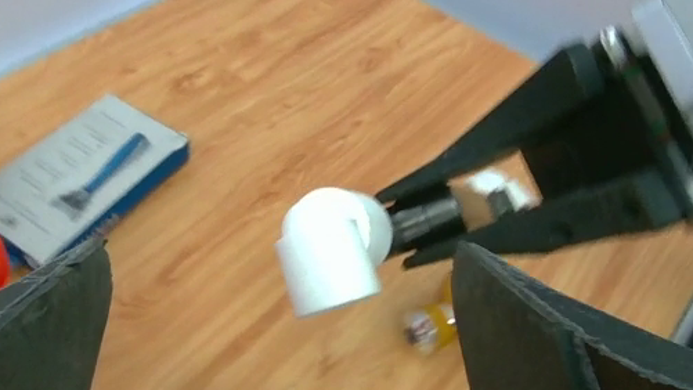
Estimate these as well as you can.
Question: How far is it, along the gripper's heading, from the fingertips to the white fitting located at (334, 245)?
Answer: 3.9 centimetres

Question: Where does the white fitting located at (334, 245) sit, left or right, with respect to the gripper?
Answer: right

